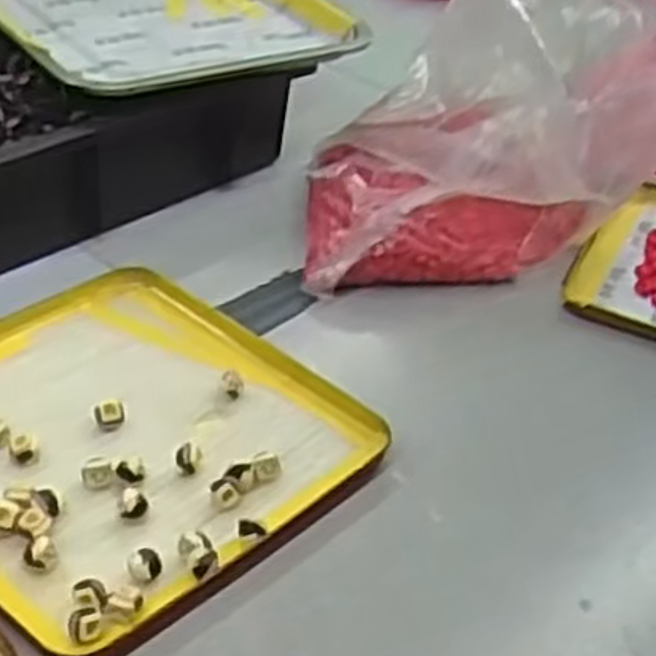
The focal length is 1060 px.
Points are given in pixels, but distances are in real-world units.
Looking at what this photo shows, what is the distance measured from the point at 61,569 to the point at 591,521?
0.28 meters

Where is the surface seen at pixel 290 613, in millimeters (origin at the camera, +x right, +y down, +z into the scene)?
(-18, 141, 511)

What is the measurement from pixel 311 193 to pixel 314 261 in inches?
3.46

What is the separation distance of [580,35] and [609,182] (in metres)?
0.12

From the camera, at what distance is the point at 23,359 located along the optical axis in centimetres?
64.5

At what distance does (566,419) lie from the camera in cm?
65.7

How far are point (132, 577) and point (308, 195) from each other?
0.39m

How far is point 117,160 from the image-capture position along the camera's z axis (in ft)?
2.47

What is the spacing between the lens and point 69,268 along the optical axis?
750mm

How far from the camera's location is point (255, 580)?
52.6 centimetres

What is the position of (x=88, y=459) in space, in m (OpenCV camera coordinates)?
(-0.132, 0.072, 0.579)

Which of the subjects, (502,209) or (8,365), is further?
(502,209)

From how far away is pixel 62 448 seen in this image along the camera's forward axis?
1.944ft

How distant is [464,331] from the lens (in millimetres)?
743

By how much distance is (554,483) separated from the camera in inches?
23.36

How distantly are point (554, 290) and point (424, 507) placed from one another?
242 millimetres

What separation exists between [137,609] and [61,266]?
12.69 inches

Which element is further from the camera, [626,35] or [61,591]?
[626,35]

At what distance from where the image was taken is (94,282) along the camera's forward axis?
714 mm

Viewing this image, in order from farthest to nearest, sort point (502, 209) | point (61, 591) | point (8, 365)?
point (502, 209), point (8, 365), point (61, 591)

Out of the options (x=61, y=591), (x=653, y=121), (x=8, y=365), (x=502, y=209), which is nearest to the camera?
(x=61, y=591)

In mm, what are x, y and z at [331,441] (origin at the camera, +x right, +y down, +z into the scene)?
(2, 66, 608)
